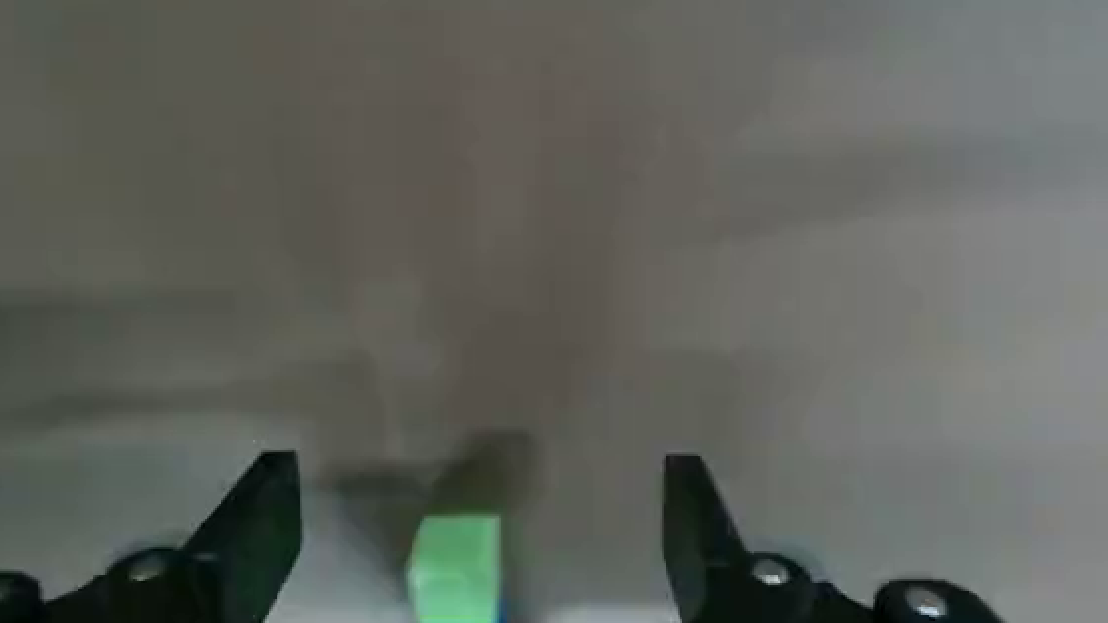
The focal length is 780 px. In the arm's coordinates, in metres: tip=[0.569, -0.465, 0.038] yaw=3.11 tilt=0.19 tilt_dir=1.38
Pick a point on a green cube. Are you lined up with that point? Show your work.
Green cube: at (456, 566)
Spot straight below the gripper: (500, 382)
Gap right in the image ~ -0.009 m
Gap up in the image ~ -0.032 m
Image right, in the arm's axes = (cos(yaw), sin(yaw)) = (cos(3.11), sin(3.11)) = (-1.000, 0.032)
Image up, in the arm's axes = (-sin(yaw), cos(yaw)) = (-0.032, -1.000)
Move = gap right * image right + gap up * image up = -0.009 * (-1.000, 0.032) + (-0.032) * (-0.032, -1.000) = (0.010, 0.032) m
New position = tip + move = (0.569, -0.465) + (0.010, 0.032) = (0.579, -0.433) m
Distance to move = sqrt(0.010**2 + 0.032**2) = 0.034 m
Lined up (within 0.02 m)? 0.034 >= 0.02, so no
